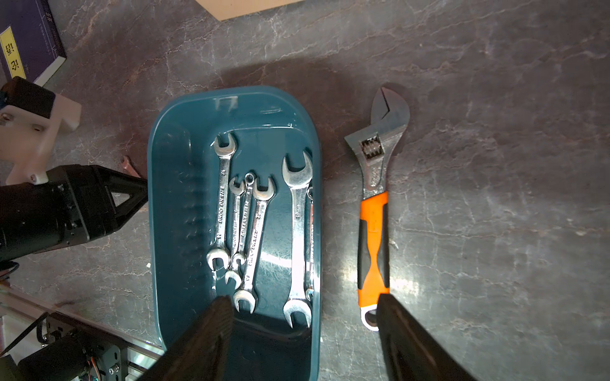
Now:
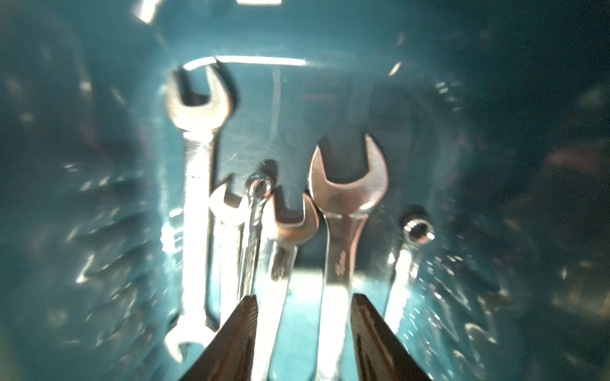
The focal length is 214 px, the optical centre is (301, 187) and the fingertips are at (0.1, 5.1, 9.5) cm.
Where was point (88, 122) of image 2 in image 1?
[189, 155]
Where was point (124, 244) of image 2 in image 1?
[195, 204]
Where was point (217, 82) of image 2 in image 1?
[231, 138]
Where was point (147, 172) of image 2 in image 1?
[206, 175]
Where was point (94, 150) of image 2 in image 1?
[190, 165]
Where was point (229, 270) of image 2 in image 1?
[236, 216]
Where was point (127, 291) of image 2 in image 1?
[194, 225]
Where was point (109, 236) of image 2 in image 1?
[190, 198]
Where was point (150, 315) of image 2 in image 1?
[202, 241]
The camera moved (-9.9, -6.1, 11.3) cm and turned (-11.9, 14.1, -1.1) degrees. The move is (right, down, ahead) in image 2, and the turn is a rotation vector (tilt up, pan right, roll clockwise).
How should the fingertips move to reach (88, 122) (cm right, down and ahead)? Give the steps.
Match in image 1: (189, 155)
Lens distortion: small
Corrected for the turn = (189, 155) rotated by (11.9, -14.1, 1.1) degrees = (101, 92)
Parallax in y = 92 - 122 = -30 px
Pixels from centre = 92 - 187 = -95 px
Depth = (focal length * move down - pixels from centre * move ahead) / parallax = (214 * (-6.1) - (-95) * 11.3) / (-30) = (-1305.4 - (-1073.5)) / (-30) = -231.9 / (-30) = 7.7 cm
Right of the camera = (x - centre x) * depth / focal length = (88 - 301) * 7.7 / 214 = -7.7 cm
Down from the camera = (y - centre y) * depth / focal length = (122 - 187) * 7.7 / 214 = -2.3 cm
From the fingertips = (right, down, depth) - fingertips = (-7.7, -2.3, 7.7) - (0.1, 5.1, 9.5) = (-7.8, -7.4, -1.8) cm
If I closed now, would that point be between the fingertips? no
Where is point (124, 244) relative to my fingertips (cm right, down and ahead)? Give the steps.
Match in image 1: (195, 204)
Lens distortion: small
Corrected for the turn = (195, 204) rotated by (11.9, -14.1, 1.1) degrees = (117, 155)
Parallax in y = 155 - 244 = -89 px
Pixels from centre = 155 - 187 = -32 px
Depth = (focal length * move down - pixels from centre * move ahead) / parallax = (214 * (-6.1) - (-32) * 11.3) / (-89) = (-1305.4 - (-361.6)) / (-89) = -943.8 / (-89) = 10.6 cm
Right of the camera ~ -8.8 cm
Down from the camera ~ 2.7 cm
From the fingertips = (right, down, depth) - fingertips = (-8.8, 2.7, 10.6) - (0.1, 5.1, 9.5) = (-8.9, -2.4, 1.1) cm
If I closed now, would that point be between the fingertips? no
